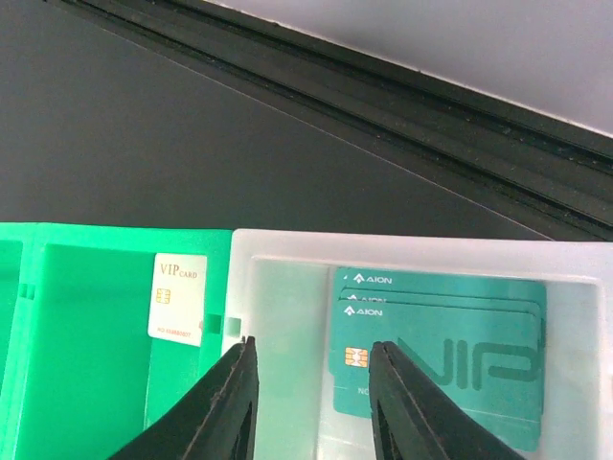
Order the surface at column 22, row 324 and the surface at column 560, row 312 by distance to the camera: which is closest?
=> The surface at column 560, row 312.
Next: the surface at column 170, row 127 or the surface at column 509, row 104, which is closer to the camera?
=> The surface at column 509, row 104.
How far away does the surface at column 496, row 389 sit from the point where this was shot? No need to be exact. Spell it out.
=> One hundred fifty-seven millimetres.
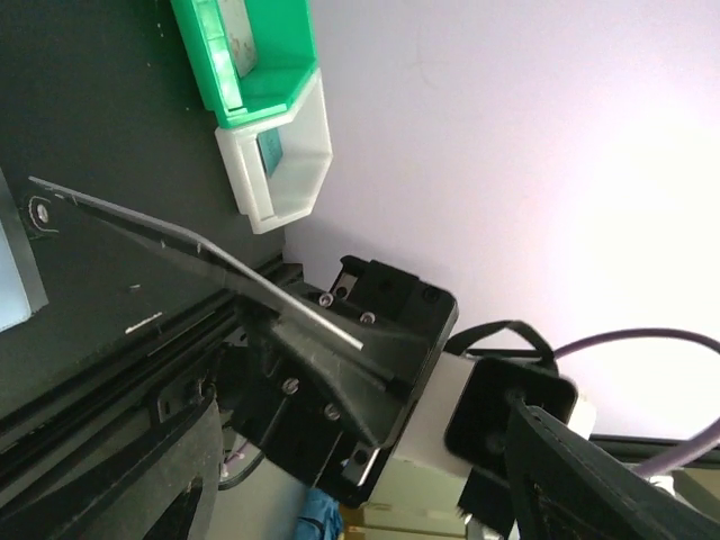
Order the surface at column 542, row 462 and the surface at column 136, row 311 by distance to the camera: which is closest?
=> The surface at column 542, row 462.
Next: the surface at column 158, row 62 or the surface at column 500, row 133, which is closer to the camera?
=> The surface at column 158, row 62.
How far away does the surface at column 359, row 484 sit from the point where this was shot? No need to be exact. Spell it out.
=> One hundred eighty-one millimetres.
